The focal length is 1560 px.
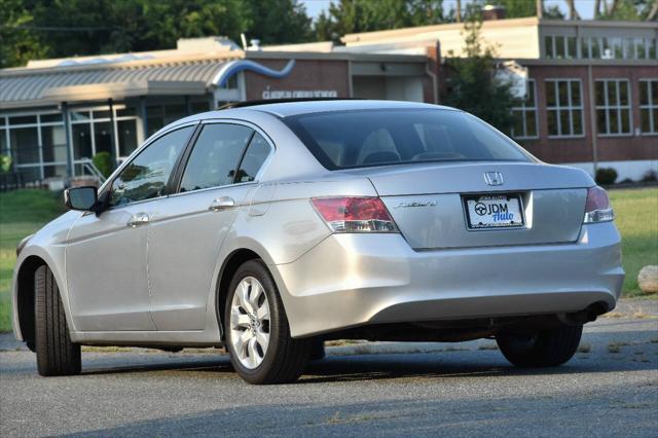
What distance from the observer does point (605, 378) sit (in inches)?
328

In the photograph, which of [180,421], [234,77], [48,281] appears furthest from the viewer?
[234,77]

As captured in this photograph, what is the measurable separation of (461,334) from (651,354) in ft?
5.34

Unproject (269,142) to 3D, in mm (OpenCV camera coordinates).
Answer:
(-338, -438, 8914)

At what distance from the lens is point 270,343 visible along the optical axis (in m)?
8.41

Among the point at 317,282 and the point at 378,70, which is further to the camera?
the point at 378,70

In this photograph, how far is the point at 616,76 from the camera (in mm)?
68938

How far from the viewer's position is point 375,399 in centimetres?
775

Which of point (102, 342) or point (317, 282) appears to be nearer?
point (317, 282)

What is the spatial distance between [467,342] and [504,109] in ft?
162

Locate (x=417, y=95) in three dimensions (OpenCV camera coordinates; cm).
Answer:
(352, -490, 6166)

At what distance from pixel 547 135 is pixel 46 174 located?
68.7 ft

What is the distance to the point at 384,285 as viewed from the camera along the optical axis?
26.2 ft

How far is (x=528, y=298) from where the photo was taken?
8.25 metres

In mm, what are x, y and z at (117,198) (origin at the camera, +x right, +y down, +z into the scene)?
(-1380, -131, 10180)

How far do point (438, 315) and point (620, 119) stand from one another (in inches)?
2444

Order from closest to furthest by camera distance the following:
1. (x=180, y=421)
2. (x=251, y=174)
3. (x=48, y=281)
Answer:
(x=180, y=421) → (x=251, y=174) → (x=48, y=281)

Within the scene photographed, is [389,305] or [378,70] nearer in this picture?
[389,305]

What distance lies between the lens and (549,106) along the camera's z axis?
65.9m

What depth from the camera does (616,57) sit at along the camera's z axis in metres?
78.1

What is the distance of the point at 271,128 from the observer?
8984 millimetres

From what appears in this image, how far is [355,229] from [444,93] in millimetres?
55105

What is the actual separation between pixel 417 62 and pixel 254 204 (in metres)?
53.0
